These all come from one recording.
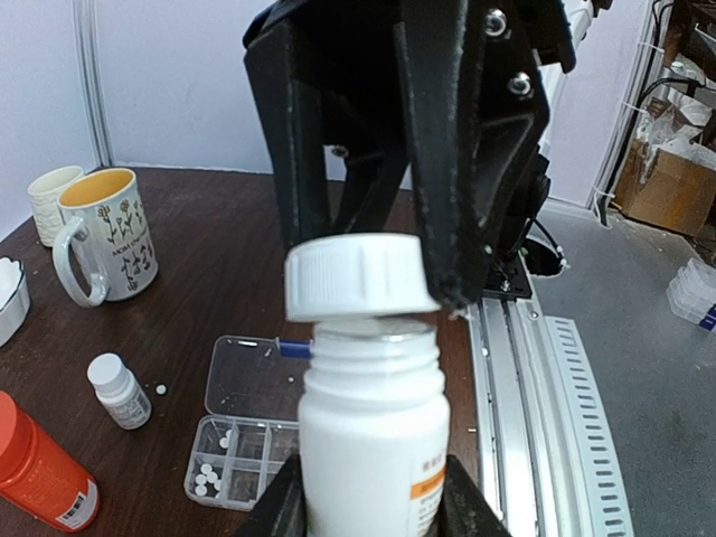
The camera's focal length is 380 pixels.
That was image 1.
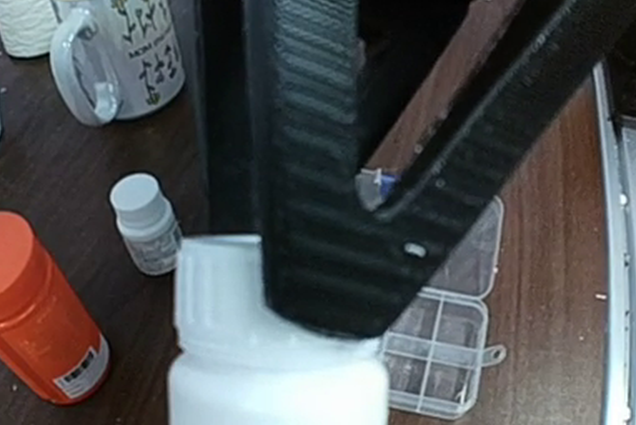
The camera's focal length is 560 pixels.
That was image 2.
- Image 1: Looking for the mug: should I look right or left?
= left
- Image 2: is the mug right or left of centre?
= left
